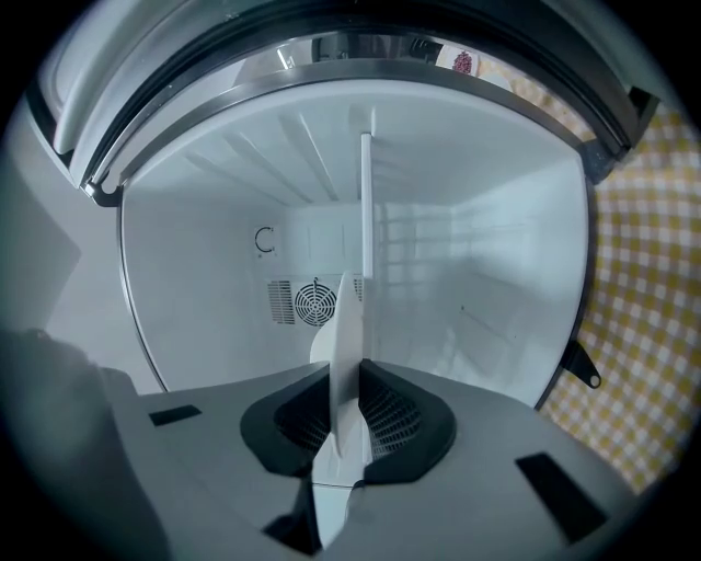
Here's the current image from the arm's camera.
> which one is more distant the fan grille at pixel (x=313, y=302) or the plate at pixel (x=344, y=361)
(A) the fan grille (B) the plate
A
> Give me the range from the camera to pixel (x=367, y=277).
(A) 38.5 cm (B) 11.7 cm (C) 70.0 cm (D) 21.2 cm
B
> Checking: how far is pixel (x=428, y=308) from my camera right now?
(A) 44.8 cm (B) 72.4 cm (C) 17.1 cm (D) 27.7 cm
D
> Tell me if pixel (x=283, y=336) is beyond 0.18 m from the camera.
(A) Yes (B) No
A
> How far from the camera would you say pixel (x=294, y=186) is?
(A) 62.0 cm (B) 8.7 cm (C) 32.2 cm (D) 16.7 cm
D
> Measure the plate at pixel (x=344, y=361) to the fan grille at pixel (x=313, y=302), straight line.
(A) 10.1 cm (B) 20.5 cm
B
